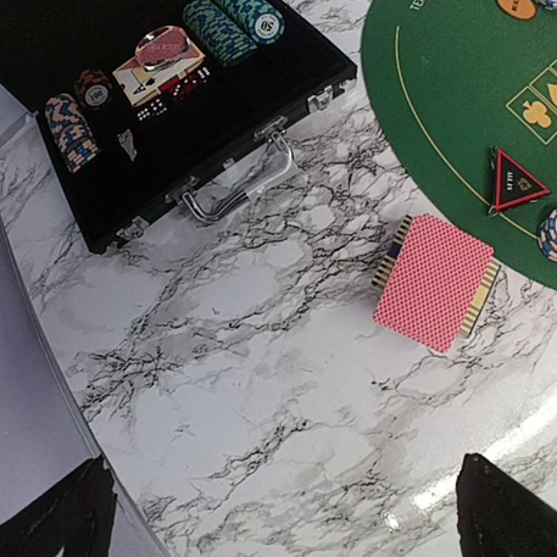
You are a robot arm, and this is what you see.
For the TCP to aim directly at the triangular marker located at [517, 188], the required in-plane correction is 20.8 centimetres to the right and 2.3 centimetres up.
Ignoring sideways offset, the triangular marker located at [517, 188] is ahead of the fingertips along the gripper's pointing direction by 25.6 centimetres.
